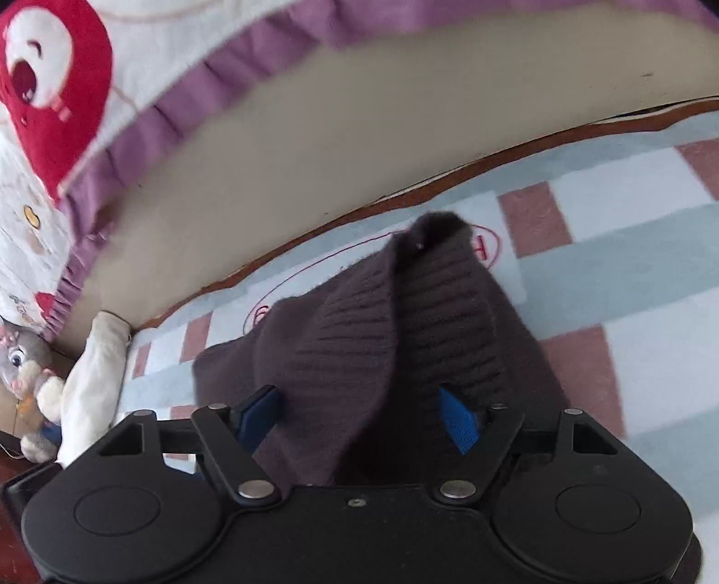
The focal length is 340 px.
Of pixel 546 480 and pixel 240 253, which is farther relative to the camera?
pixel 240 253

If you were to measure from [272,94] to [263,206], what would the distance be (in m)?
0.126

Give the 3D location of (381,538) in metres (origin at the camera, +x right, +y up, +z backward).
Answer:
(0.004, -0.039, -0.044)

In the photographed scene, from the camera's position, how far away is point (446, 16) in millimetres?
137

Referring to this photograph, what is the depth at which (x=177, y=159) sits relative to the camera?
0.848 feet

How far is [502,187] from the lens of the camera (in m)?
0.276

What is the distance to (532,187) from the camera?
0.850 feet

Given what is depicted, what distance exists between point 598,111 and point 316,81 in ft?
0.768

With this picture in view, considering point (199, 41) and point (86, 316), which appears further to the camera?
point (86, 316)

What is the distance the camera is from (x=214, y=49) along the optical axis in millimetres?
169

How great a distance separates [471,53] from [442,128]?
0.231 ft

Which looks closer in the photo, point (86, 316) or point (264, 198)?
point (264, 198)

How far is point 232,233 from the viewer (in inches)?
13.88

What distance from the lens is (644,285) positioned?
172mm

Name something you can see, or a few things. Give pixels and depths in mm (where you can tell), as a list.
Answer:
- white cloth roll [96,381]: 504 mm
- plush rabbit [23,362]

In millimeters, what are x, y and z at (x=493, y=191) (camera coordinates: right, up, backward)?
(119, 90, -280)

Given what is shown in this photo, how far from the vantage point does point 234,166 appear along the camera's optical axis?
0.907 ft

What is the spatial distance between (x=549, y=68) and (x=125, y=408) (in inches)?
29.75
